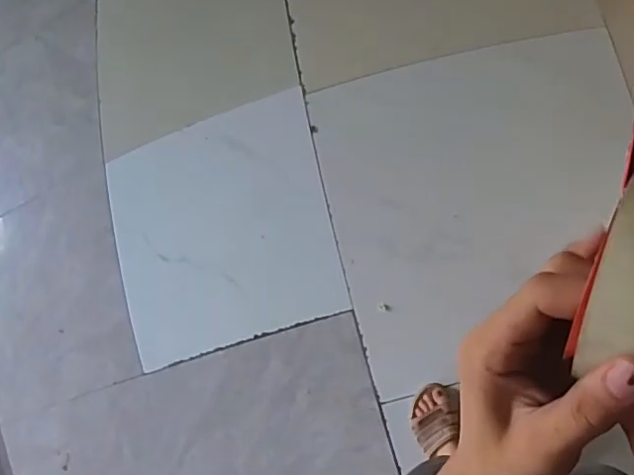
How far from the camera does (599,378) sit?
20.4 centimetres

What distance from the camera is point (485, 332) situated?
24.5 centimetres

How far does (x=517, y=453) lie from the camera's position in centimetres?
23.2

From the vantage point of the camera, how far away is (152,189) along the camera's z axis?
177.7cm

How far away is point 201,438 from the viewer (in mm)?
1592

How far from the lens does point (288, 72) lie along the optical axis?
171.2cm

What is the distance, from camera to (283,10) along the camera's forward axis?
1.738 meters
